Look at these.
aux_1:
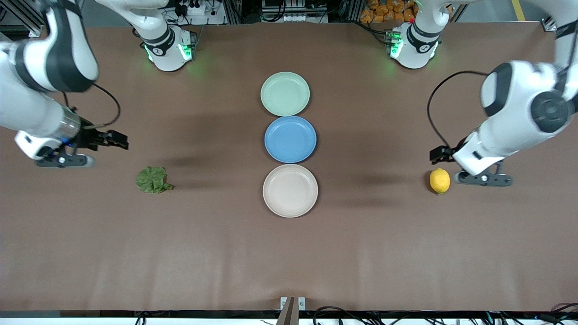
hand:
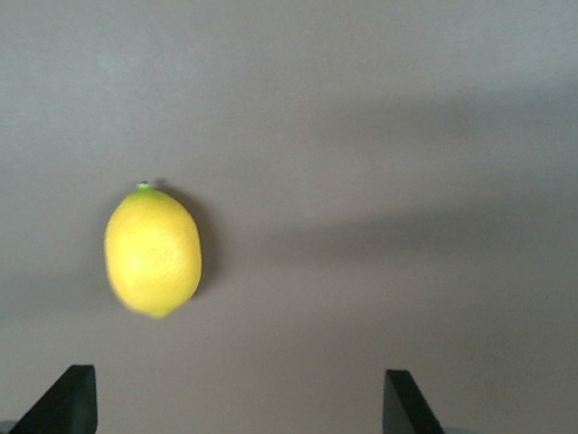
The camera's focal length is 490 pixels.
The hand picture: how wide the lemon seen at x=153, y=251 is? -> ~7.6 centimetres.
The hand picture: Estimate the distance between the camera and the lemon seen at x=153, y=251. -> ~31.5 centimetres.
